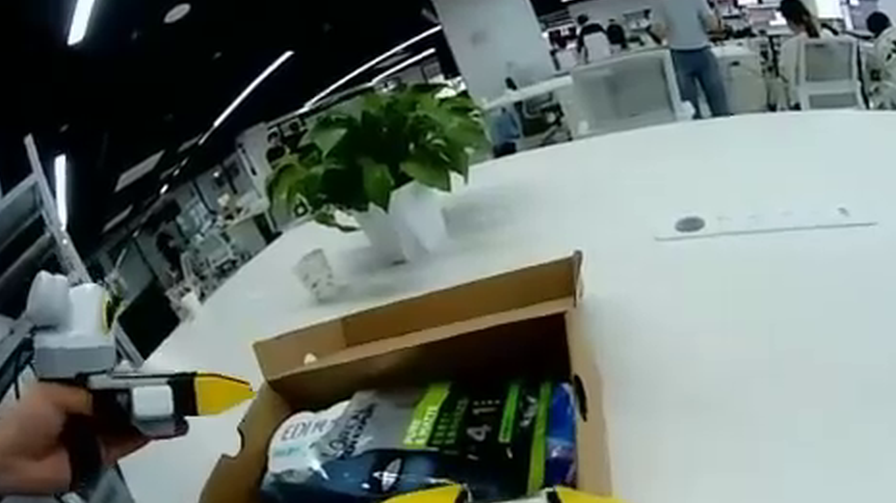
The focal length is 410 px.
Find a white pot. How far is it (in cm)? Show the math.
Position in the image: (403, 234)
Edges: (373, 245), (440, 206)
Apparent span = √((440 - 373)² + (245 - 206)²) = 78 px
Physical span ≈ 13.6 cm
Depth = focal length × physical span / apparent span = 410 × 13.6 / 78 = 71.5 cm
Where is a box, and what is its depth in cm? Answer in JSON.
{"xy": [507, 324], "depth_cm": 27.6}
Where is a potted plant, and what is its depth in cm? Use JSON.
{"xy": [374, 160], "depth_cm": 57.2}
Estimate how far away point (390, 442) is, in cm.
24.4
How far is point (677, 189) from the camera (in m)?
0.569
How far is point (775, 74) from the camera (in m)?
2.034
